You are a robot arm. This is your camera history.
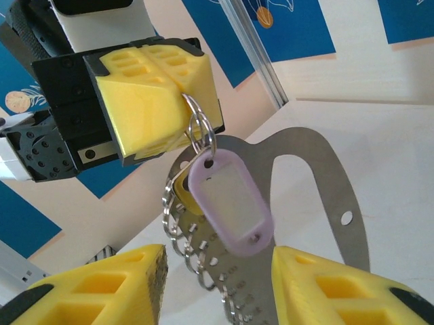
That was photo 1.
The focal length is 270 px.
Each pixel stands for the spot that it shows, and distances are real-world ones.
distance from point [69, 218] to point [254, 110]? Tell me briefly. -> 647 mm
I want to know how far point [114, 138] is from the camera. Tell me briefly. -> Maybe 117 mm.
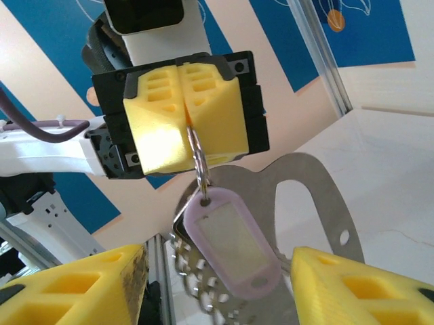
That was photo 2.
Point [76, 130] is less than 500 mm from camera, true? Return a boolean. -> True
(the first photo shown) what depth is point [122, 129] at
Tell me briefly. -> I'd say 107 mm.
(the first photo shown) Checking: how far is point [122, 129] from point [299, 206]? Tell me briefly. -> The distance is about 451 mm.
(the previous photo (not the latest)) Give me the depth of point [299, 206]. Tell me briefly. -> 502 mm, roughly.
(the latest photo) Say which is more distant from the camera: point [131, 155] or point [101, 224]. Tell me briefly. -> The more distant is point [101, 224].
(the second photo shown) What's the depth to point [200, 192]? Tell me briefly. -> 89 mm from the camera.
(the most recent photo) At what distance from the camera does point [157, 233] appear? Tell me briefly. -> I'd say 840 mm.
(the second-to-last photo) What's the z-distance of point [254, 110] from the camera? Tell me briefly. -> Around 899 mm.
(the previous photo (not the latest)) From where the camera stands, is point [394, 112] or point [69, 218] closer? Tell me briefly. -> Point [394, 112], I think.
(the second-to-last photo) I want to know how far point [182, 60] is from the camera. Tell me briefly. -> 120 mm from the camera.
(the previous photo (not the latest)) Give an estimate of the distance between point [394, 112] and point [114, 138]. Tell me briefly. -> Estimated: 612 mm.
